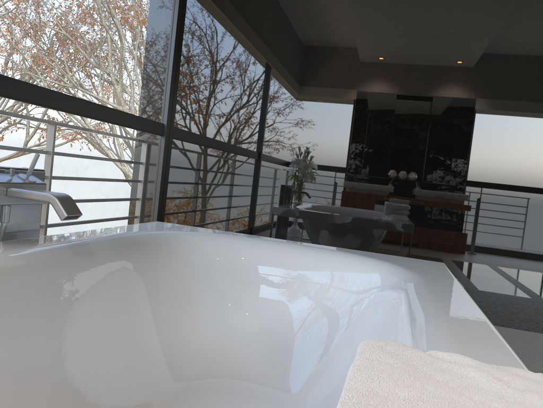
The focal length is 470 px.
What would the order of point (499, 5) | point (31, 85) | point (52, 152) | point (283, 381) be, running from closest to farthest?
point (283, 381) → point (31, 85) → point (499, 5) → point (52, 152)

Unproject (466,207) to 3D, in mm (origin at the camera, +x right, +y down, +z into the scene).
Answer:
(1261, 53, 3035)

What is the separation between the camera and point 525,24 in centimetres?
293

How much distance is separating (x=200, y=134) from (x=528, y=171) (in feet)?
7.28

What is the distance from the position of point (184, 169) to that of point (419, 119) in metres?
1.70

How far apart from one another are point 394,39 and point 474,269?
1.59m

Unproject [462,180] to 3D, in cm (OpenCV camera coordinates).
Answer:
(123, -12, 304)

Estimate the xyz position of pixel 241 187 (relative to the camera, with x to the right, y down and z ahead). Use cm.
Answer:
(-22, -8, 340)

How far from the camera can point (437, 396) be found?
1.09ft

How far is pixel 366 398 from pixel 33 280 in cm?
115

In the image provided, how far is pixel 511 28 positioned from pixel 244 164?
1941 millimetres

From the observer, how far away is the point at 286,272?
6.31ft

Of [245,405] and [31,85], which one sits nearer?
[245,405]

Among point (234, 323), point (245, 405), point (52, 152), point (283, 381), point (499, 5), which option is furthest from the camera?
point (52, 152)

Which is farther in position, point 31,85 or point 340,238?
point 340,238

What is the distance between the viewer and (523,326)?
9.73ft

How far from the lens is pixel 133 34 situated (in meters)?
15.5

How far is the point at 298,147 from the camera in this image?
10.8 ft

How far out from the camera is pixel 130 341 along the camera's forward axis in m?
1.55

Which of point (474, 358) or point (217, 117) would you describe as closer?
point (474, 358)

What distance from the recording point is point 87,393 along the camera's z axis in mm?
1280

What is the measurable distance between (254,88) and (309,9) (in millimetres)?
659

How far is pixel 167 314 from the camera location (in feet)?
5.80
